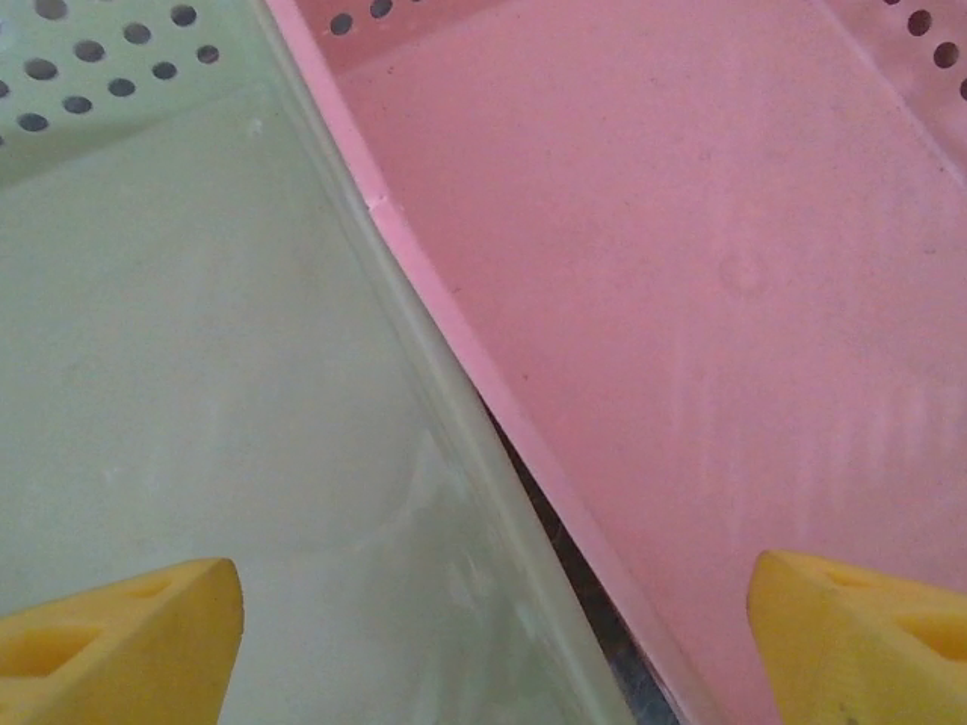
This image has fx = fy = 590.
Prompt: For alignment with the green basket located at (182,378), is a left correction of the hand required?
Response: Yep.

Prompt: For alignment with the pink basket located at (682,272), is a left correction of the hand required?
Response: Nope.

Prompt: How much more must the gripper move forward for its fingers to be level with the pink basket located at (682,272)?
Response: Something like 12.6 centimeters.

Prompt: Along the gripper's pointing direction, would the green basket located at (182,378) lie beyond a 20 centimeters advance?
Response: Nope.

